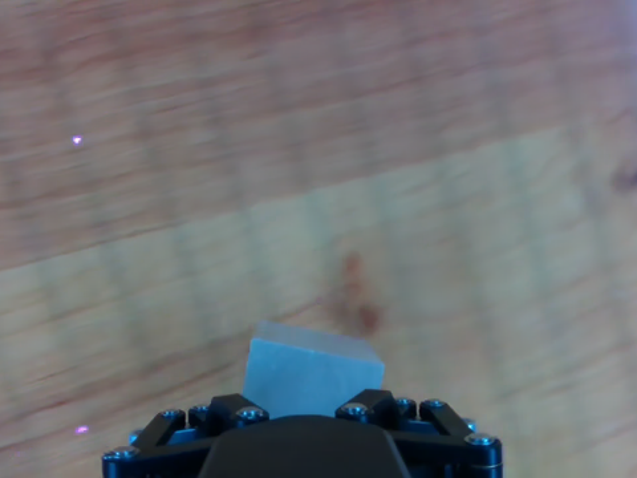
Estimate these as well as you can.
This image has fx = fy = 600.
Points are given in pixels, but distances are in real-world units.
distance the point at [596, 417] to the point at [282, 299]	202 millimeters
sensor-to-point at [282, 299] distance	348 millimeters
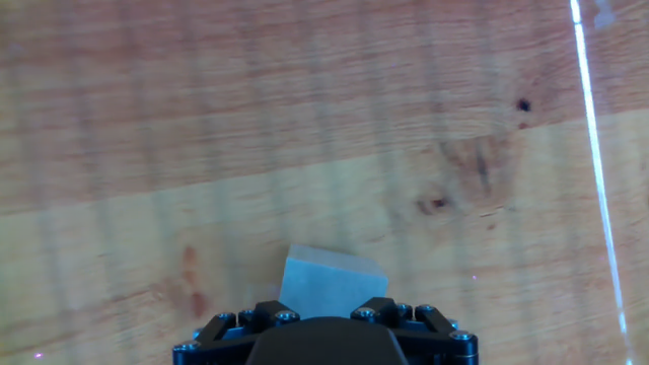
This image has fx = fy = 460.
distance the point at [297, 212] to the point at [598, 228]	212 millimeters
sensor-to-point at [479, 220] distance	321 millimeters
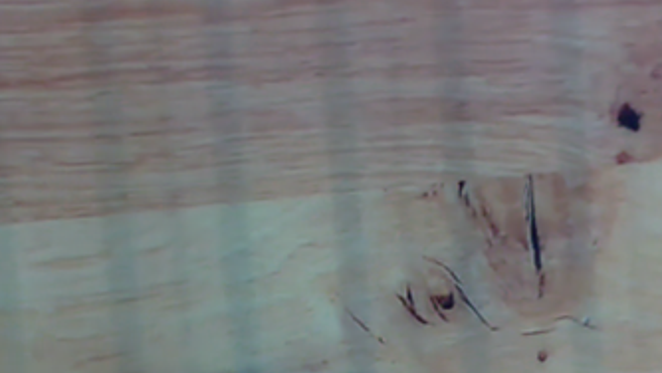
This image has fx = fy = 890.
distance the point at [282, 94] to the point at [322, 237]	51 millimeters
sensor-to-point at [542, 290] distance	313 millimeters
